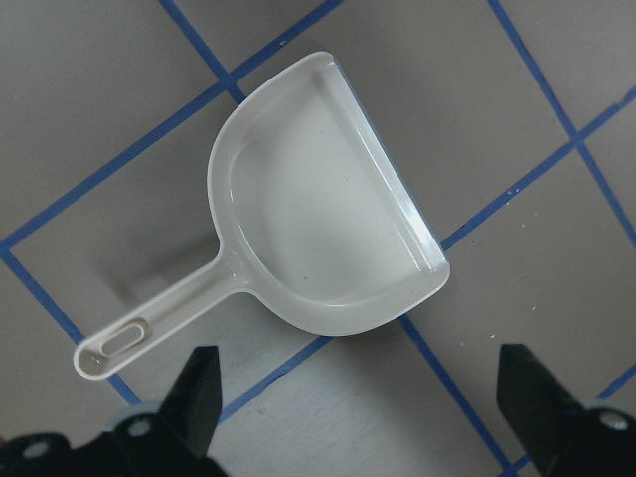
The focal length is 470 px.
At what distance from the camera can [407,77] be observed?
0.43m

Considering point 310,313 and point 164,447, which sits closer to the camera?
point 164,447

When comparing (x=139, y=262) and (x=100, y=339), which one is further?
(x=139, y=262)

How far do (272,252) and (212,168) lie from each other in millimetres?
91

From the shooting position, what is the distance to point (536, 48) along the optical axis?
0.44 m

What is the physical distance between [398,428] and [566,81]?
0.38 m

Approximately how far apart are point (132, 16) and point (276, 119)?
0.475ft

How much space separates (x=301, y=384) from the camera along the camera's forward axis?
441 millimetres

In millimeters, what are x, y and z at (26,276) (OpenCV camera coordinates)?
(-255, 34, 395)

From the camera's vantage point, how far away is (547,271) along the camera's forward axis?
467 mm

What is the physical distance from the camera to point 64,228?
39.5 centimetres

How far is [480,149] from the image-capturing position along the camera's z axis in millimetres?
443

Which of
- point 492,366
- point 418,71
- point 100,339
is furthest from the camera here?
point 492,366

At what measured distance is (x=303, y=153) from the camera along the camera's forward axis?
417mm

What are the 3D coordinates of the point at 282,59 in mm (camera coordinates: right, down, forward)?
(-38, -156, 408)

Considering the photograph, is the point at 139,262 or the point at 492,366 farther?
the point at 492,366

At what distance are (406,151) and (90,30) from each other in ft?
0.95

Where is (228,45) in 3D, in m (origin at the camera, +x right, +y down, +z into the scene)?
(-0.085, -0.165, 0.400)

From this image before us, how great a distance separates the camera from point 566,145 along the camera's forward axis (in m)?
0.46

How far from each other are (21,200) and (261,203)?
200mm

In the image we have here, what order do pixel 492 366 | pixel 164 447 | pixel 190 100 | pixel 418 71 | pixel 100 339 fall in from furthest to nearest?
1. pixel 492 366
2. pixel 418 71
3. pixel 190 100
4. pixel 100 339
5. pixel 164 447

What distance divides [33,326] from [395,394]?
334 millimetres

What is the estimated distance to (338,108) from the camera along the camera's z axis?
0.42 metres
